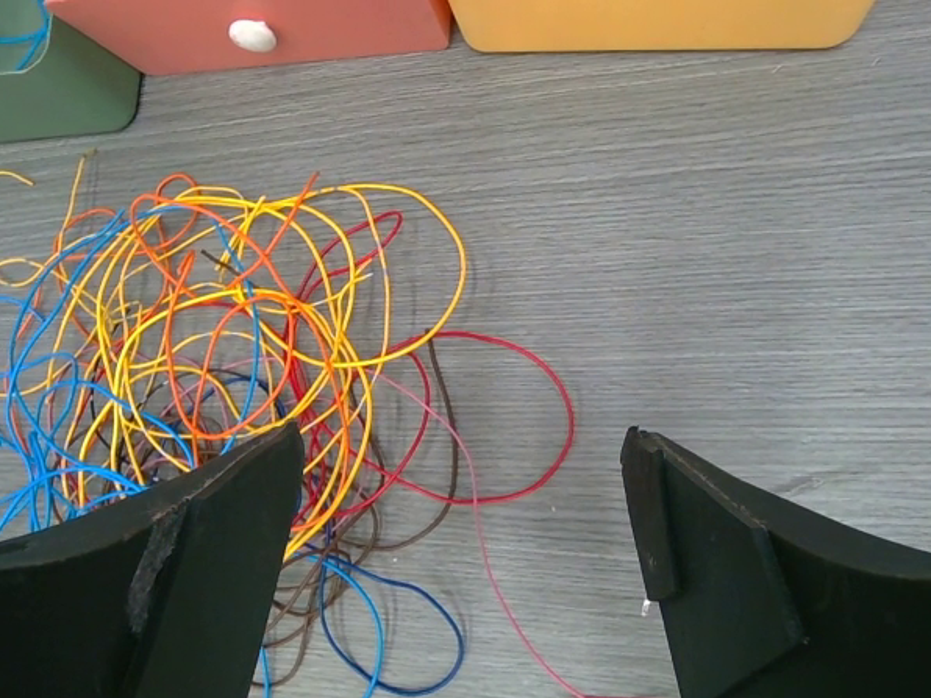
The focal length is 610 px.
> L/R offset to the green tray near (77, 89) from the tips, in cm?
That's 20.2 centimeters to the left.
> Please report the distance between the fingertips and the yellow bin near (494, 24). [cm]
Looks like 21.9 centimeters.
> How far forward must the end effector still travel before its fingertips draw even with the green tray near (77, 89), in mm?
Close to 229 millimeters.
